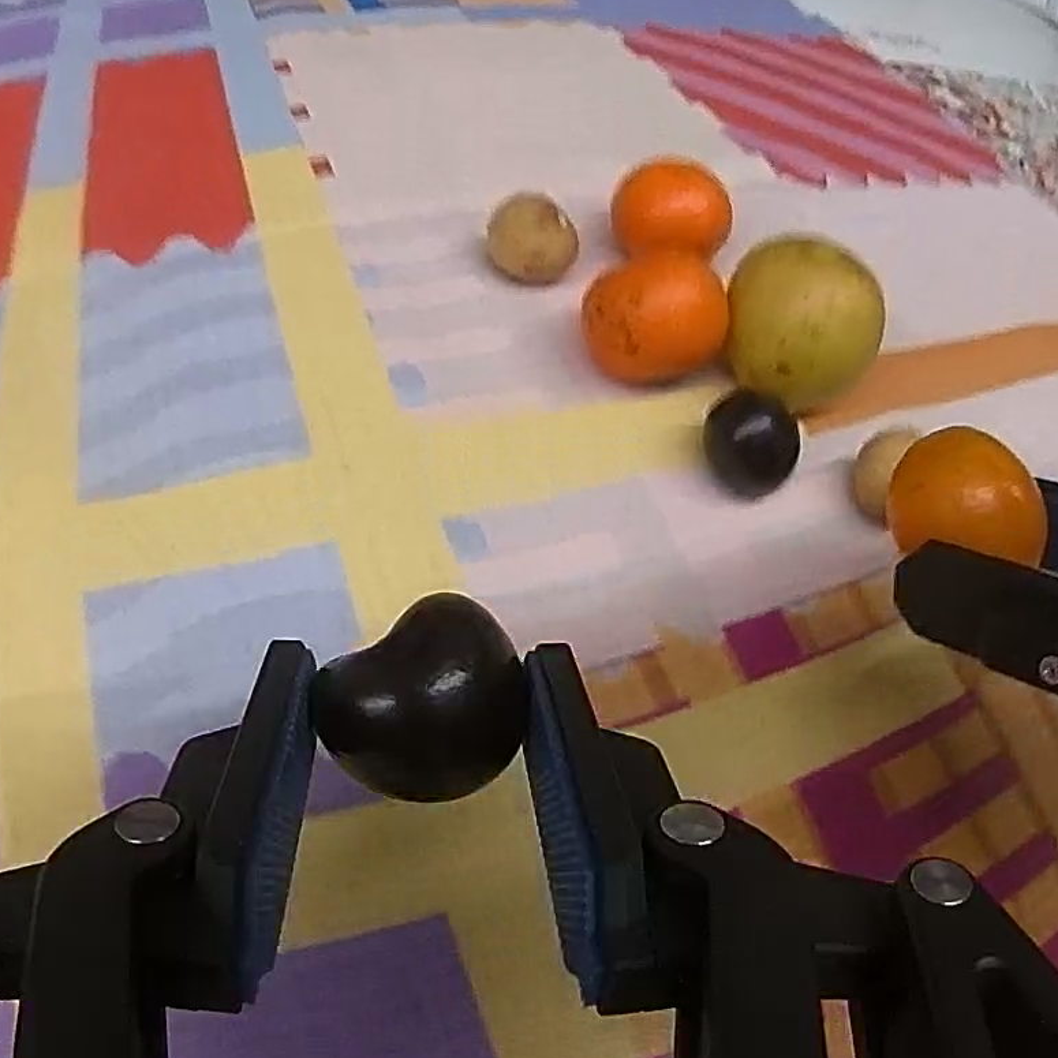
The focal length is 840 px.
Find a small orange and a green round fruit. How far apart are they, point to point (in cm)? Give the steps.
Small orange: at (658, 311), depth ≈ 20.8 cm
Green round fruit: at (810, 311), depth ≈ 20.0 cm
Difference in the image plane ≈ 4.0 cm
Depth difference = 20.8 - 20.0 = 0.8 cm
Distance = √(difference in the image plane² + depth difference²) = √(4.0² + 0.8²) = 4.1 cm
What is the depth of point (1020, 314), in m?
0.278
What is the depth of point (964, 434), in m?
0.141
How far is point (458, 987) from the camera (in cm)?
13.2
